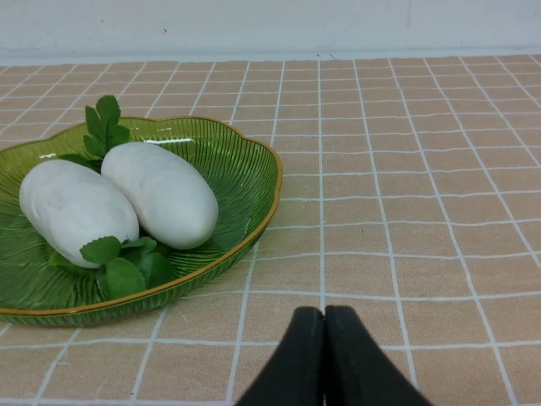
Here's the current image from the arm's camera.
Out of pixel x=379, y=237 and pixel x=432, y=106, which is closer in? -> pixel x=379, y=237
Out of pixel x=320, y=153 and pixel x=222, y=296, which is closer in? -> pixel x=222, y=296
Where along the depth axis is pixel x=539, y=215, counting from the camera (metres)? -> around 0.388 m
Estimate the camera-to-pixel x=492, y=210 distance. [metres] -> around 0.398 m
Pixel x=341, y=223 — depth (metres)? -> around 0.395 m
